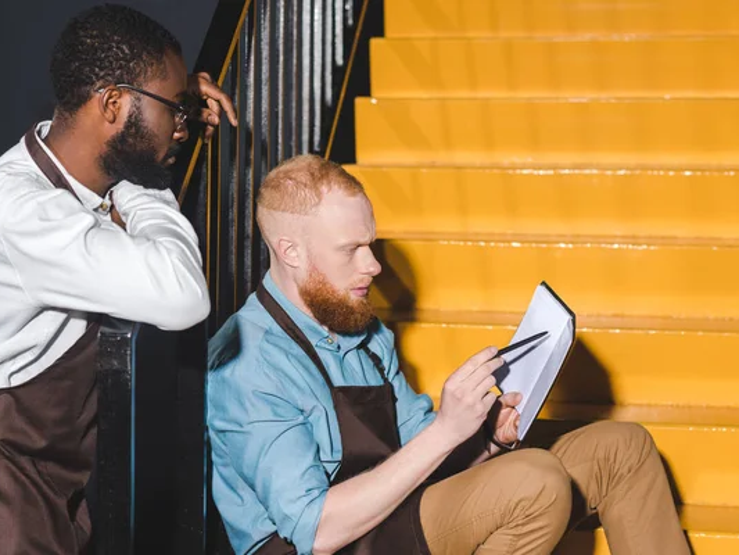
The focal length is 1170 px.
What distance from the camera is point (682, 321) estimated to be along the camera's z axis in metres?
3.04

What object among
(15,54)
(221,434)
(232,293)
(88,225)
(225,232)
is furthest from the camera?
(15,54)

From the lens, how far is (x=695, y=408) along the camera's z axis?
2912mm

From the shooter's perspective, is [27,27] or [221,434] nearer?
[221,434]

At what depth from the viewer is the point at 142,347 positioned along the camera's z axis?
6.05 ft

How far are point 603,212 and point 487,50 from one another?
0.69 m

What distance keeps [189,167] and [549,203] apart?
4.49 ft

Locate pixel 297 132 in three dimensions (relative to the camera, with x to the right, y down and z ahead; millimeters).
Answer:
(-211, -424, 3420)

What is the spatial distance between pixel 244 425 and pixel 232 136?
77 cm

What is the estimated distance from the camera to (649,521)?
2.27 metres

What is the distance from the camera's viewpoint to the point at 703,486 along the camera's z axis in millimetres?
2765

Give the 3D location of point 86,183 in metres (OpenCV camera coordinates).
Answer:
(-0.47, -0.16, 1.94)

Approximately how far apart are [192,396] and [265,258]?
0.92 m

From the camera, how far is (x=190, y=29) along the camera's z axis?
4806 mm

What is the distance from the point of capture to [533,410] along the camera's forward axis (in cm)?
213

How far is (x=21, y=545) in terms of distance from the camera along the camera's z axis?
1813mm

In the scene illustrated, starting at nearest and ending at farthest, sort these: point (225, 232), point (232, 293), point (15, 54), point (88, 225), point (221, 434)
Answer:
point (88, 225) → point (221, 434) → point (232, 293) → point (225, 232) → point (15, 54)

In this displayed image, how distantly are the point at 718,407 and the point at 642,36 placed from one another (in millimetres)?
1288

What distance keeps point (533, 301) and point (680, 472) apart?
79 cm

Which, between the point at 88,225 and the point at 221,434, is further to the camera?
the point at 221,434

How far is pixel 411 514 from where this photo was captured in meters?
2.06

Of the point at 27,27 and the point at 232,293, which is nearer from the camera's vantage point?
the point at 232,293

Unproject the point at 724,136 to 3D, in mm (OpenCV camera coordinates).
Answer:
(1016, -403, 3355)
